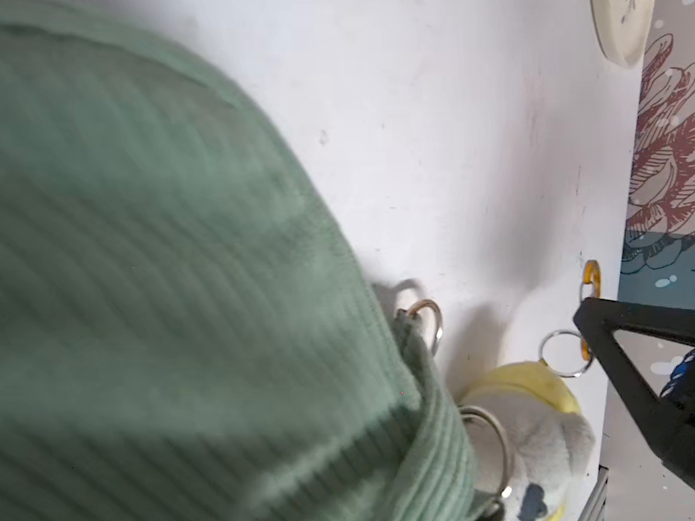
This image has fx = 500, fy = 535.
- How far away does the point at <544, 504> sit from the point where this was shot?
A: 37.0 cm
B: 17.5 cm
- B: 17.5 cm
- How far does the point at <591, 340> lie from the point of view of this shot?
A: 23.6 cm
B: 10.7 cm
- A: 23.6 cm
- What is the distance between the camera and the point at <635, 170>?
A: 59.1 cm
B: 29.7 cm
- A: 59.1 cm
- what depth is the point at <665, 322> at
A: 91.0 cm
B: 21.8 cm
C: 44.5 cm
D: 10.6 cm
- B: 21.8 cm
